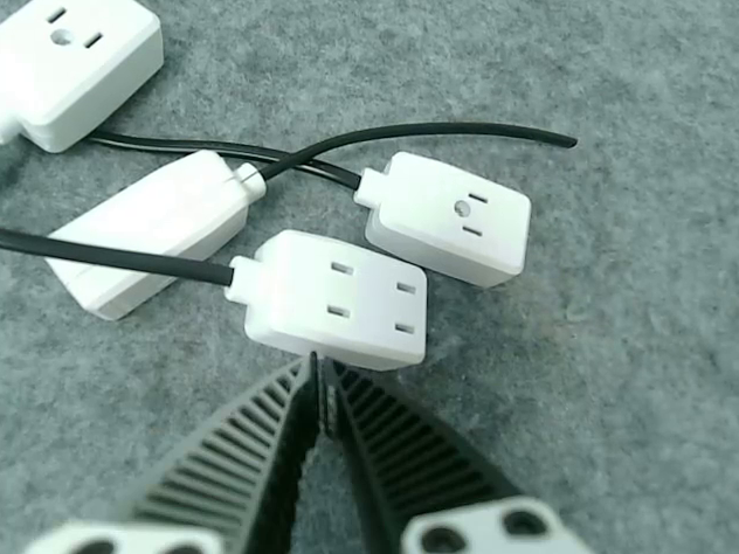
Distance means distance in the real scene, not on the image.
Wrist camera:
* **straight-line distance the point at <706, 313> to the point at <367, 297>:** 5.6 in
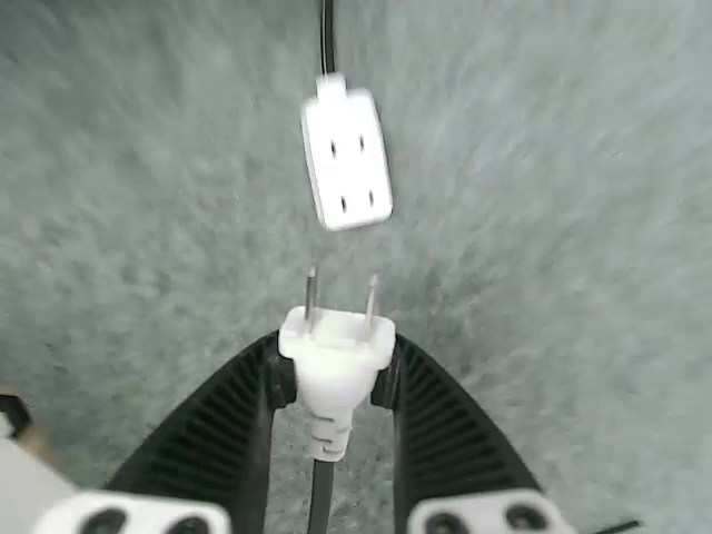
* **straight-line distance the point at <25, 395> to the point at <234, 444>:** 6.8 in
